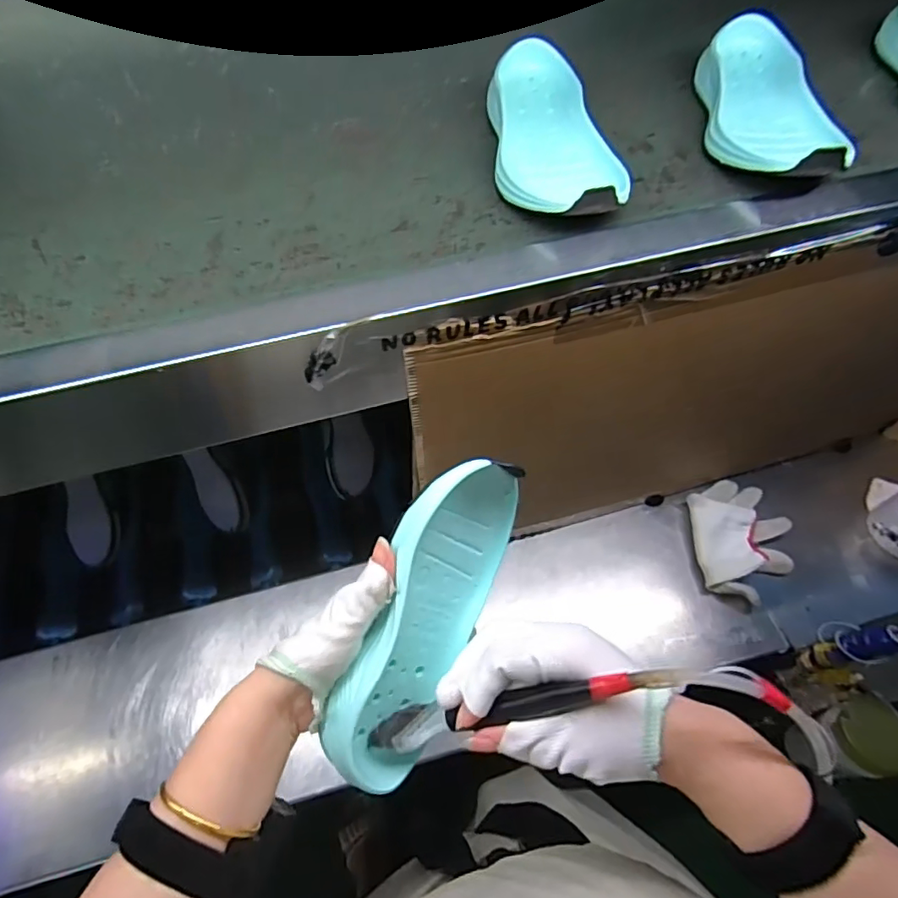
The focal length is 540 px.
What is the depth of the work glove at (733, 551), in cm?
67.9
